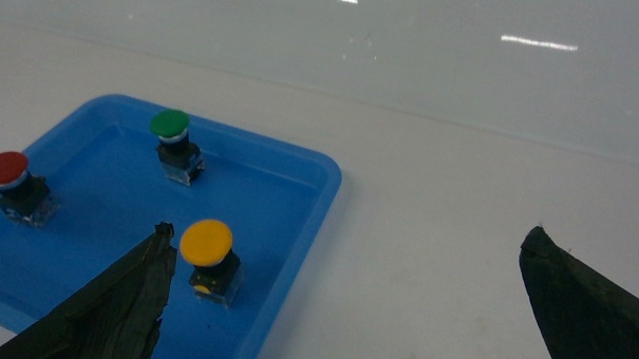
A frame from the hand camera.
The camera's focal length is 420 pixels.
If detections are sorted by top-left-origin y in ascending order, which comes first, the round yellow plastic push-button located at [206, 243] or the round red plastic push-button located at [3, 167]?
the round red plastic push-button
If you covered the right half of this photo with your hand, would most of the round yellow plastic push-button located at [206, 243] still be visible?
yes
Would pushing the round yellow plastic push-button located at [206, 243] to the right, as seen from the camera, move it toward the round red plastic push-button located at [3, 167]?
no
